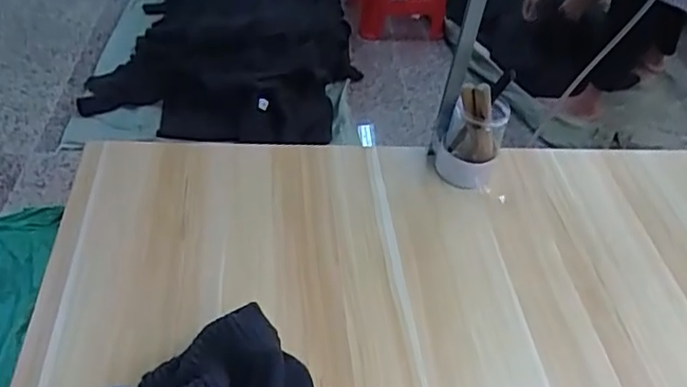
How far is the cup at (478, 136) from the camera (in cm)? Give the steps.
Opposite edges: (509, 70), (470, 188)
Physical size ≈ 17.6 cm
Apparent size = √((509 − 470)² + (188 − 70)²) = 124 px
Focal length ≈ 610 px
Distance = focal length × physical size / apparent size = 610 × 17.6 / 124 = 86.6 cm
